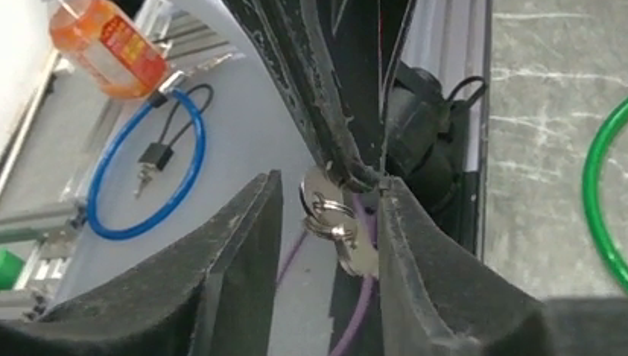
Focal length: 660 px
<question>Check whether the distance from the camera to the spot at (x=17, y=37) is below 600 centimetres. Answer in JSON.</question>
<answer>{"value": true}</answer>
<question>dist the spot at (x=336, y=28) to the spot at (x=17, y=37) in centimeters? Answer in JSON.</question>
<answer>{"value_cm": 316.6}</answer>
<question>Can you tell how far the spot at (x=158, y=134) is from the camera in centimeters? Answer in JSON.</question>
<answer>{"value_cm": 87.0}</answer>
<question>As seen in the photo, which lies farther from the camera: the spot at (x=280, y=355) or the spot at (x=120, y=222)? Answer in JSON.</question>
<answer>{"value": "spot at (x=120, y=222)"}</answer>
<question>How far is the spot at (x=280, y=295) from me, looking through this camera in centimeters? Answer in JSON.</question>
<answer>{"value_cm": 62.5}</answer>
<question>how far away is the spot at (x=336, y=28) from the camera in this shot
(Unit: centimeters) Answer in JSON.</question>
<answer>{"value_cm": 16.4}</answer>
